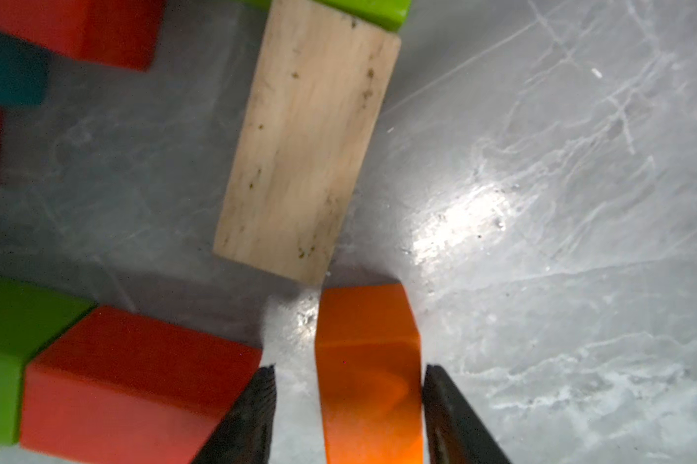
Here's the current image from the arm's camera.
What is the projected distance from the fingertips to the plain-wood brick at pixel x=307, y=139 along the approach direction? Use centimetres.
Approx. 1.1 centimetres.
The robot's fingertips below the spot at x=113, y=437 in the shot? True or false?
False.
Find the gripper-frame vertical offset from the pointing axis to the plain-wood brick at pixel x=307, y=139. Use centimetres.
Up: 6.4 centimetres.
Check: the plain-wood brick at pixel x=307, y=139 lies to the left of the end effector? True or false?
True.
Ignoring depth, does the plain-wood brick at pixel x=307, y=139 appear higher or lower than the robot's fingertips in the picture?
Higher.
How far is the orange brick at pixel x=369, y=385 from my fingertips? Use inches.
Approx. 0.3 inches.
